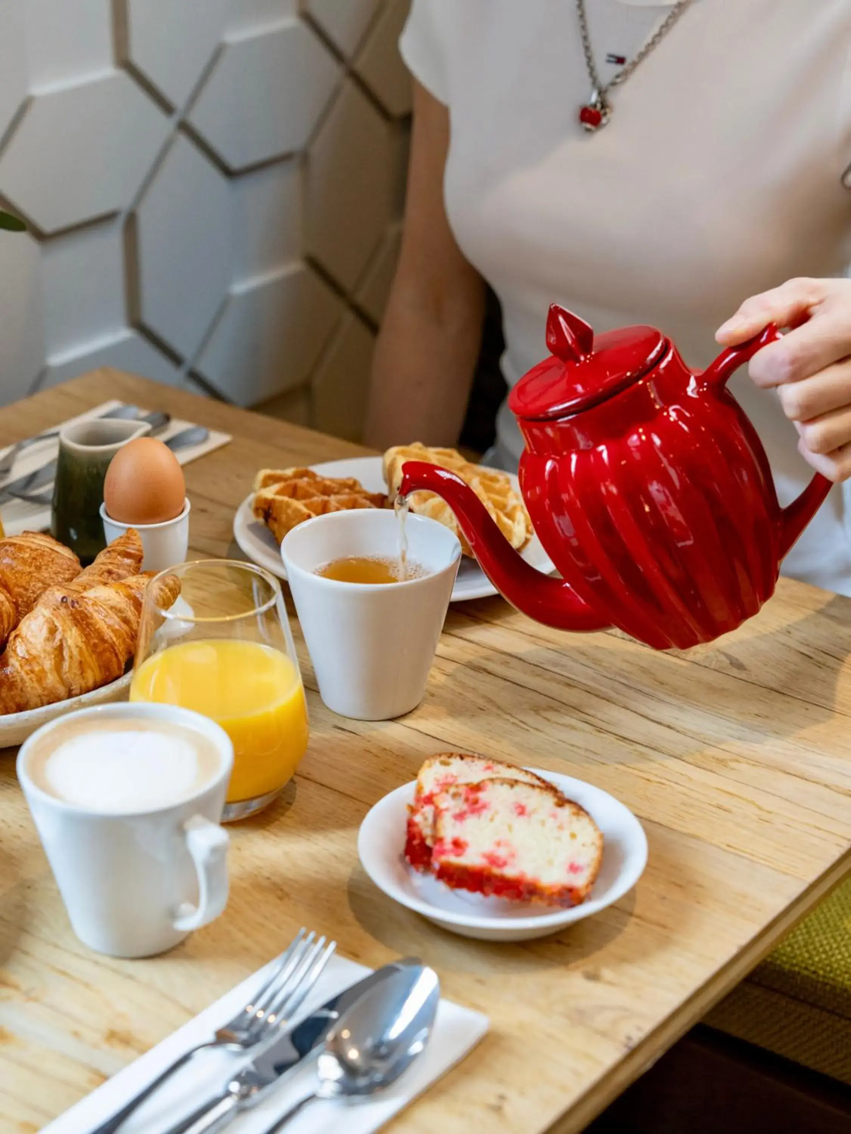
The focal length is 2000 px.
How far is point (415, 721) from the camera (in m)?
1.101
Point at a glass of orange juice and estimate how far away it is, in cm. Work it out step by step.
Location: (228, 670)
Opposite edges: (187, 564), (278, 793)
Span in pixels = sqrt((278 - 187)^2 + (793 - 564)^2) = 246 px
True span ≈ 12.2 cm
Depth = focal length * true span / span in pixels = 2000 * 12.2 / 246 = 99.2 cm
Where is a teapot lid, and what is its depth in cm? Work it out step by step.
Location: (584, 366)
Opposite edges: (509, 400), (661, 332)
Span in pixels = sqrt((661 - 509)^2 + (400 - 332)^2) = 167 px
True span ≈ 8.2 cm
Depth = focal length * true span / span in pixels = 2000 * 8.2 / 167 = 98.2 cm
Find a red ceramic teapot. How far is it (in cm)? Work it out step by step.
Location: (635, 492)
Opposite edges: (516, 387), (764, 601)
Span in pixels = sqrt((764 - 516)^2 + (601 - 387)^2) = 328 px
True span ≈ 16.3 cm
Depth = focal length * true span / span in pixels = 2000 * 16.3 / 328 = 99.4 cm
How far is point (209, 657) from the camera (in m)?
0.989
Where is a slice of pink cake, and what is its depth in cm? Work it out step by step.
Location: (514, 843)
Opposite edges: (435, 824), (601, 861)
Span in pixels = sqrt((601 - 435)^2 + (861 - 824)^2) = 170 px
True span ≈ 8.0 cm
Depth = focal length * true span / span in pixels = 2000 * 8.0 / 170 = 94.1 cm
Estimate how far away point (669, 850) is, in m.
0.989
